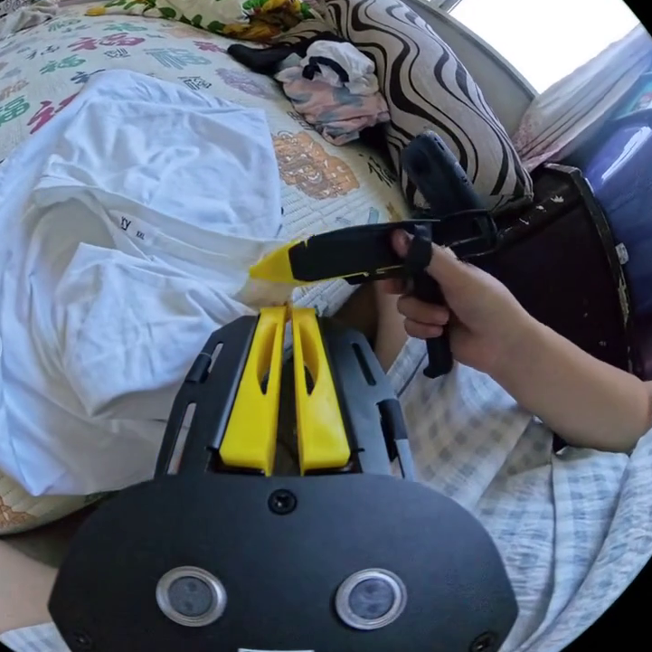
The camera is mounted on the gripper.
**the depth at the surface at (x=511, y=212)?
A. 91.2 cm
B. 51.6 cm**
B

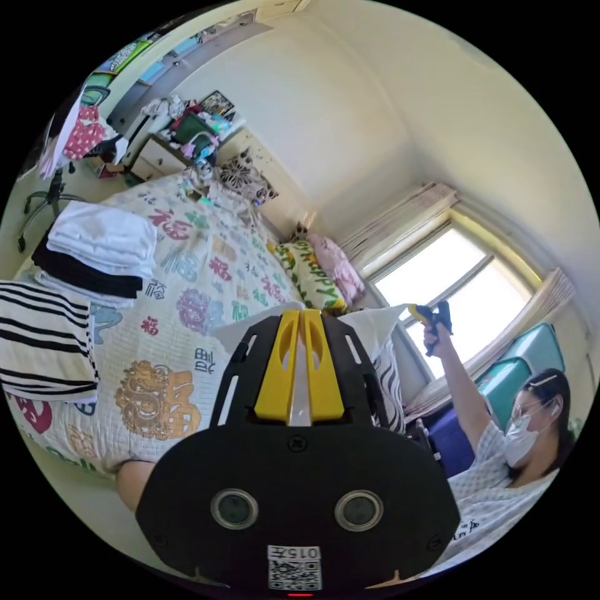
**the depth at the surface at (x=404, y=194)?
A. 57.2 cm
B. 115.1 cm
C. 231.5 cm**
C

